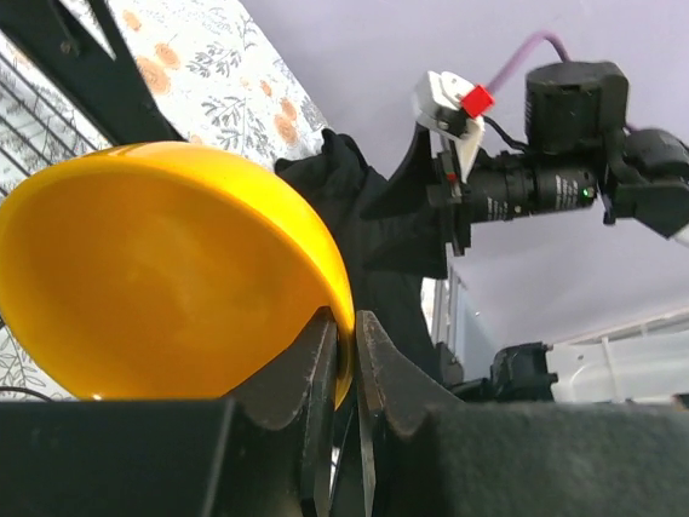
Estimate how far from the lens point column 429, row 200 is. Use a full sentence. Point column 429, row 200 has a depth from the camera of 0.362m.
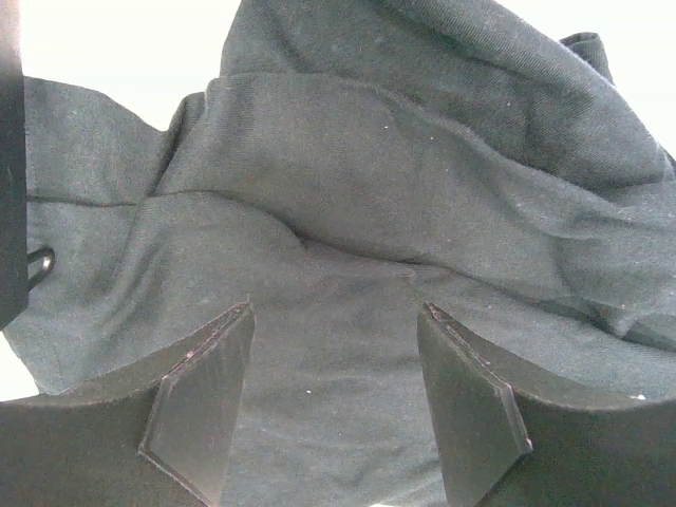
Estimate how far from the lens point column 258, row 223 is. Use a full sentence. Point column 258, row 223 has a depth from the camera of 0.174m.
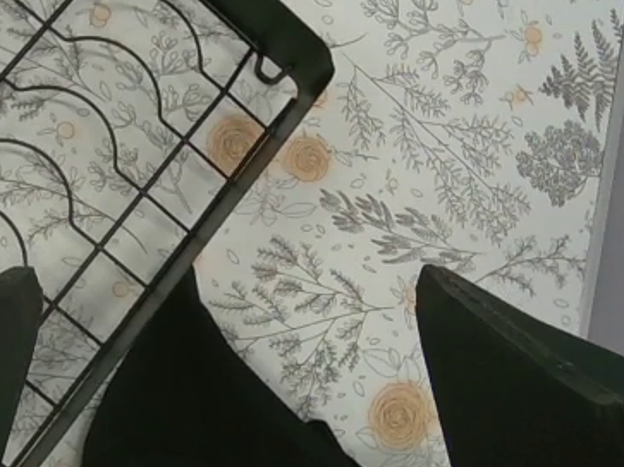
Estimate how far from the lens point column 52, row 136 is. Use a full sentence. Point column 52, row 136 has a depth from the camera of 0.342m.
